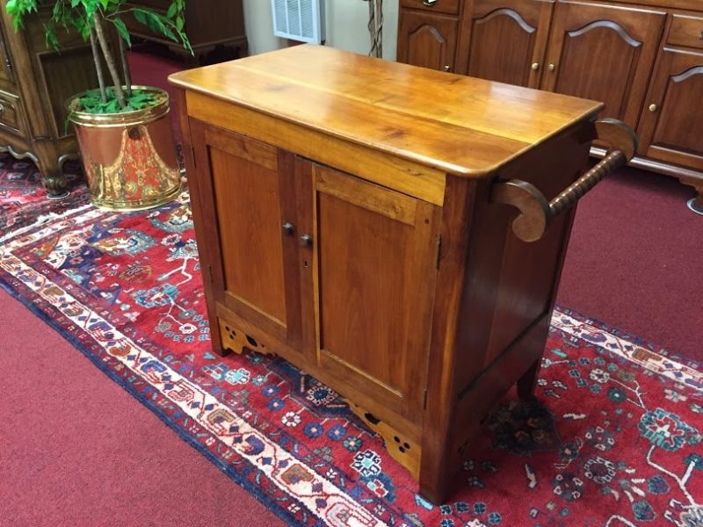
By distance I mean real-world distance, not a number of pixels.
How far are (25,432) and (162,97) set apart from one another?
161 centimetres

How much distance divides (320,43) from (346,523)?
3410 mm

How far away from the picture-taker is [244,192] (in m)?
1.37

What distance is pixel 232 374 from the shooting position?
5.58 ft

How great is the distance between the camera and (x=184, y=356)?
177 centimetres

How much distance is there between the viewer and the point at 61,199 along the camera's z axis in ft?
8.84

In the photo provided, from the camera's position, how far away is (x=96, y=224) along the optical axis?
8.19 ft

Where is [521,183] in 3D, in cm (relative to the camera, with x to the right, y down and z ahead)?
(27, -13, 93)

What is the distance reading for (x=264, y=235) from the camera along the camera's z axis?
1.39 metres

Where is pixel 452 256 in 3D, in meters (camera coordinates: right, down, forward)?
(0.17, -0.01, 0.99)

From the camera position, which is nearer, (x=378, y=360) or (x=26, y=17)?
(x=378, y=360)

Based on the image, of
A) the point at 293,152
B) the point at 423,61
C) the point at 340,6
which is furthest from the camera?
the point at 340,6

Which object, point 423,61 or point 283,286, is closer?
point 283,286

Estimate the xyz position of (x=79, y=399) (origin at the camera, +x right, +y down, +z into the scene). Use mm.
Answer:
(-738, 369, 1609)

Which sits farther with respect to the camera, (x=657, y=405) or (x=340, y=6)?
(x=340, y=6)

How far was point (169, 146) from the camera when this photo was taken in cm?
262

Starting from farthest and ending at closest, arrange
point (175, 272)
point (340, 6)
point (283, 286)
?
1. point (340, 6)
2. point (175, 272)
3. point (283, 286)

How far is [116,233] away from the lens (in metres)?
2.44

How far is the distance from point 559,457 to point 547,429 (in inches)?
3.6

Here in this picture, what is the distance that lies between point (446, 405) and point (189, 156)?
85 cm

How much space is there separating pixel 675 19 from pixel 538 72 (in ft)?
1.96

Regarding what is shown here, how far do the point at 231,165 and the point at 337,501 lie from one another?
0.80m

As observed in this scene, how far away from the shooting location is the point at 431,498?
132cm
